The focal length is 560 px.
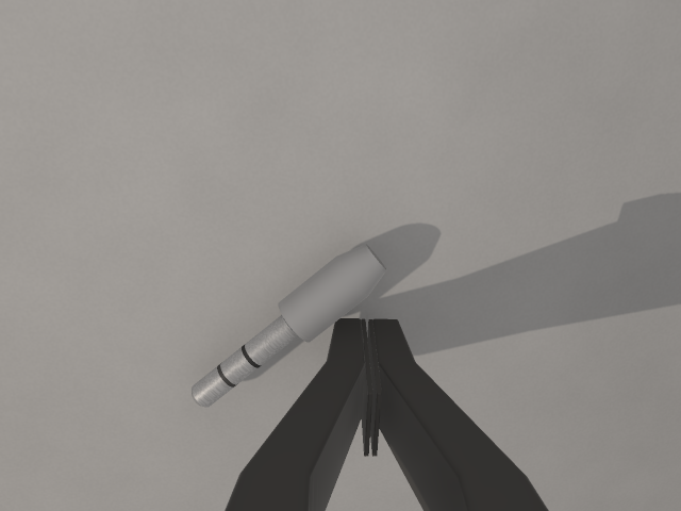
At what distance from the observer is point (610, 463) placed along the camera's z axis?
0.170 meters

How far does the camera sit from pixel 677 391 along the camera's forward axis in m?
0.164

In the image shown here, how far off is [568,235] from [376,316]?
0.052 meters

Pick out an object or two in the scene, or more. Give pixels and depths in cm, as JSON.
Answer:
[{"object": "plug", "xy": [298, 318], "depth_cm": 12.3}]

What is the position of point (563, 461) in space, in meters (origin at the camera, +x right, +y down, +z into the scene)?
(0.067, 0.062, 0.167)

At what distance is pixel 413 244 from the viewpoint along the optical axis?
13.3 centimetres

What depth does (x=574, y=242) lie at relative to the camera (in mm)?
140

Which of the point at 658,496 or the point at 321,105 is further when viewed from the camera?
the point at 658,496

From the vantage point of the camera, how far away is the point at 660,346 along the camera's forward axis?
0.513 ft

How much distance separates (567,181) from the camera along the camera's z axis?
0.134 m

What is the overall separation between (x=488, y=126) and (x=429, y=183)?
0.72 inches

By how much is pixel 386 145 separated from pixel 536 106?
3.5 cm

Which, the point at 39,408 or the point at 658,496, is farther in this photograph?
the point at 658,496

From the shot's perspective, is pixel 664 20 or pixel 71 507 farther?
pixel 71 507

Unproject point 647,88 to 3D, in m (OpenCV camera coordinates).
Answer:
(0.070, -0.038, 0.128)

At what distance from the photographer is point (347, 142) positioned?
12.2 centimetres

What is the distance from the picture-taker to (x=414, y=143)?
0.124 meters

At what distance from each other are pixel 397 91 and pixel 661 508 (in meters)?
0.161
